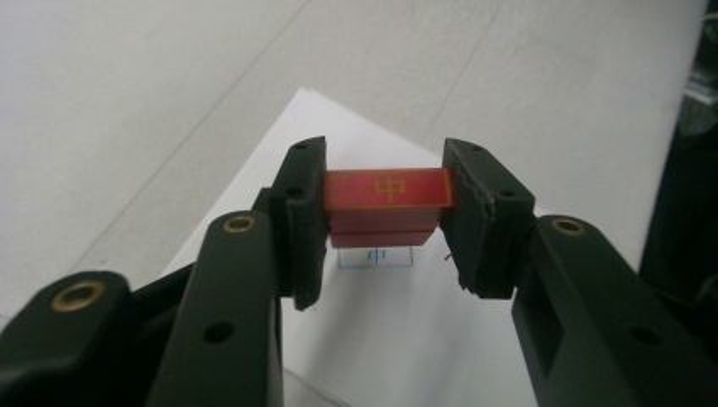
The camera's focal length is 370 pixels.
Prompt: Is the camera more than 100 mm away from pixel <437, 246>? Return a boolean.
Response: true

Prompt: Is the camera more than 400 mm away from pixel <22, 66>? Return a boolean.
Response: false

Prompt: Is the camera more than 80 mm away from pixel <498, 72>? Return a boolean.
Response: true

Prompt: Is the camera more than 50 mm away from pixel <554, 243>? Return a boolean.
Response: true

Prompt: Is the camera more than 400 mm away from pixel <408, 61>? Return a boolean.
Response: false

